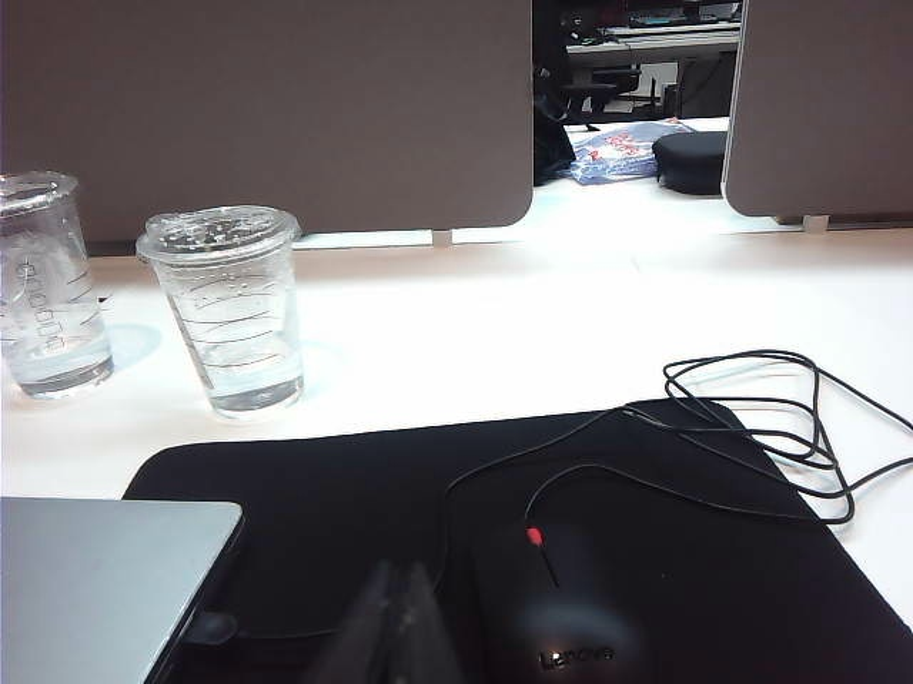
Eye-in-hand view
the laptop @ column 103, row 576 distance from fingertips (mm)	255
the cup @ column 220, row 260 forward separation from the fingertips along the tool axis (mm)	282
lateral gap from the gripper to the cup @ column 220, row 260 (mm; use signs: + is left)	139
